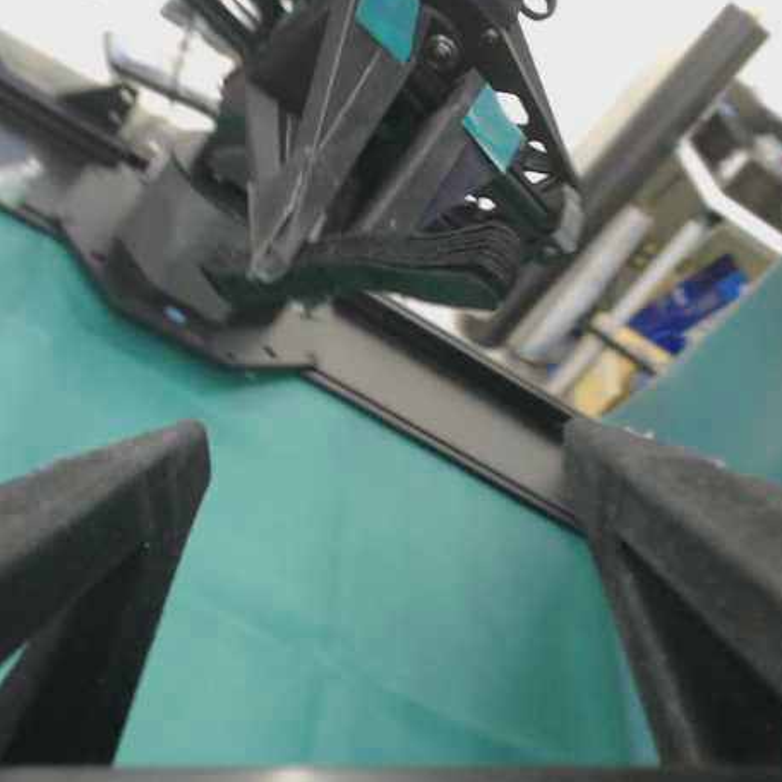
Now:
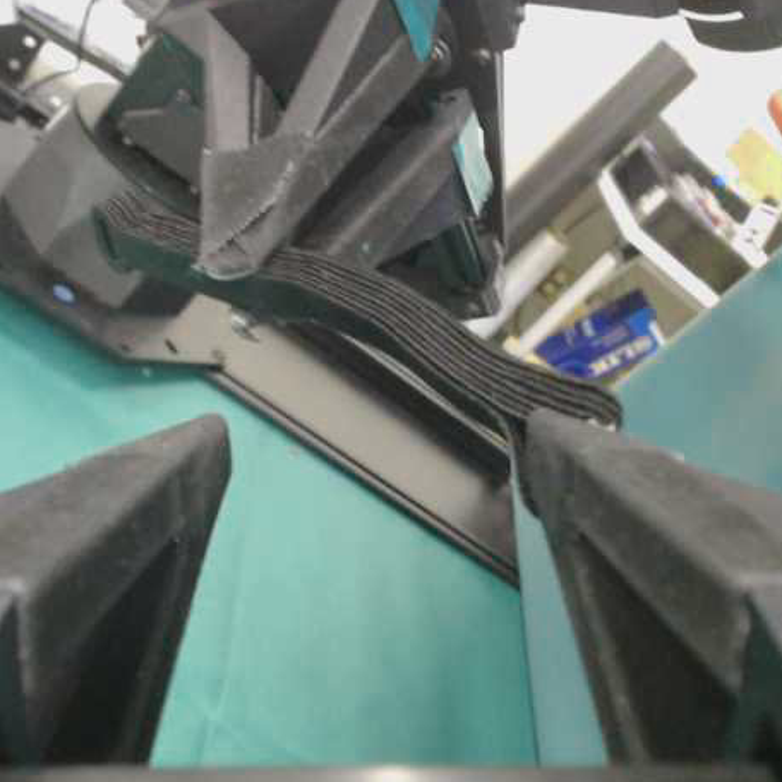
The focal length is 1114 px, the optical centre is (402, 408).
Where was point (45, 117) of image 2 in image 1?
[146, 161]
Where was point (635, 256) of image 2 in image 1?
[719, 221]
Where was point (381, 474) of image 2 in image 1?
[467, 451]
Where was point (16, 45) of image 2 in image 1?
[114, 99]
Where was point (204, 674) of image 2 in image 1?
[320, 630]
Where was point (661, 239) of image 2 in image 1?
[745, 202]
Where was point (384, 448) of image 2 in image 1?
[470, 428]
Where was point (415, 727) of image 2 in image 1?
[510, 670]
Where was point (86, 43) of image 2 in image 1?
[178, 88]
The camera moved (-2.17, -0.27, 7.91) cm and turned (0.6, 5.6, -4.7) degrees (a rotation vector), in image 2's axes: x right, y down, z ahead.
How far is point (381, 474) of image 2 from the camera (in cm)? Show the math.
Same point in image 1: (467, 451)
Lens distortion: small
Corrected for the turn = (467, 451) rotated by (-0.6, -5.6, 4.7) degrees = (354, 463)
Parallax in x = 354 − 381 = -27 px
Pixels from centre = 354 − 402 = -48 px
Depth = (focal length × move right − pixels from centre × move ahead) ÷ parallax = (1114 × (-2.17) − (-48) × 7.91) ÷ (-27) = (-2417.38 − (-379.68)) ÷ (-27) = -2037.7 ÷ (-27) = 75.5 cm
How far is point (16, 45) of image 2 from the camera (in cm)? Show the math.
Same point in image 1: (114, 99)
Lens distortion: small
Corrected for the turn = (114, 99) rotated by (-0.6, -5.6, 4.7) degrees = (23, 75)
Parallax in y = 75 − 45 = 30 px
Pixels from centre = 75 − 408 = -333 px
Depth = (focal length × move down − pixels from centre × move ahead) ÷ parallax = (1114 × (-0.27) − (-333) × 7.91) ÷ 30 = (-300.78 − (-2634.03)) ÷ 30 = 2333.25 ÷ 30 = 77.8 cm
